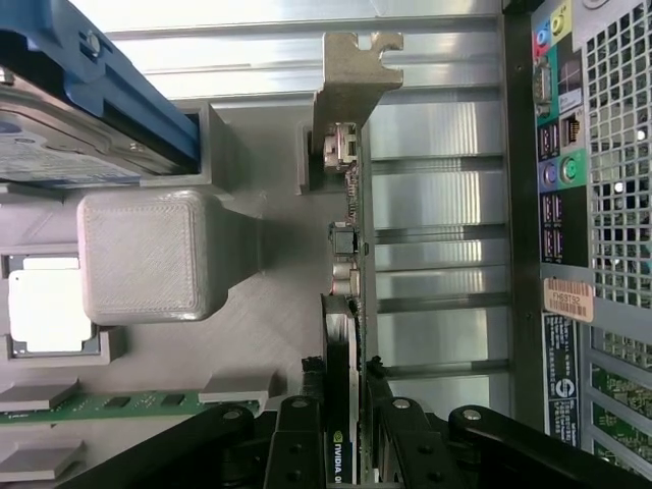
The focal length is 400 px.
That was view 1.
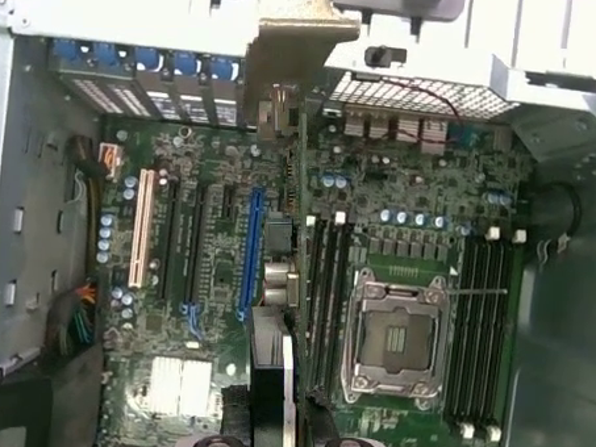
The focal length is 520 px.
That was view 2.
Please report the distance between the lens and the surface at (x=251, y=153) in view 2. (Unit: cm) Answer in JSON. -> {"result_cm": 38.9}
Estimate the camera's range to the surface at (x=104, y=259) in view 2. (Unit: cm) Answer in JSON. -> {"result_cm": 36.9}
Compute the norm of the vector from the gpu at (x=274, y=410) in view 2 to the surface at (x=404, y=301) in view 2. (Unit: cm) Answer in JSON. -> {"result_cm": 27.8}
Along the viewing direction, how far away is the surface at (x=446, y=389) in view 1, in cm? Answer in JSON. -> {"result_cm": 23.6}
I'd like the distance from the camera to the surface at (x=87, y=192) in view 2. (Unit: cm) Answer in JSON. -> {"result_cm": 36.2}
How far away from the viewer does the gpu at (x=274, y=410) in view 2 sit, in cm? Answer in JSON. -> {"result_cm": 13.2}
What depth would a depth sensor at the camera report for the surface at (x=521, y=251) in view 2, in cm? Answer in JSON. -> {"result_cm": 40.5}
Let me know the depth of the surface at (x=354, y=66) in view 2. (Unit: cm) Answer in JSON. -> {"result_cm": 24.5}
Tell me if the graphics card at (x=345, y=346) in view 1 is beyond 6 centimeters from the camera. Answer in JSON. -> {"result": true}
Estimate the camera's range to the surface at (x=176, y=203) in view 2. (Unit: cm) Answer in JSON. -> {"result_cm": 37.9}
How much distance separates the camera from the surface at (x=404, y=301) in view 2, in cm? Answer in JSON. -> {"result_cm": 39.6}
